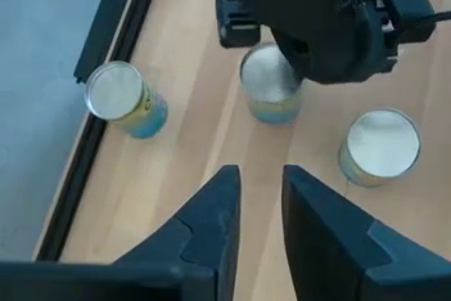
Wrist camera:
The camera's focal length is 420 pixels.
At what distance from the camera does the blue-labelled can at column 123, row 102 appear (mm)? around 455 mm
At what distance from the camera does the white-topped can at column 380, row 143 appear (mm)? around 399 mm
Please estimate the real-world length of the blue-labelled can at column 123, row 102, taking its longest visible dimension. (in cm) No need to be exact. around 11 cm
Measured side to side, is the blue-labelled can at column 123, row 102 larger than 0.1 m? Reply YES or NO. NO
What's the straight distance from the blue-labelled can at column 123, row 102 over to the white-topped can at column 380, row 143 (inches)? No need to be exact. around 11 in
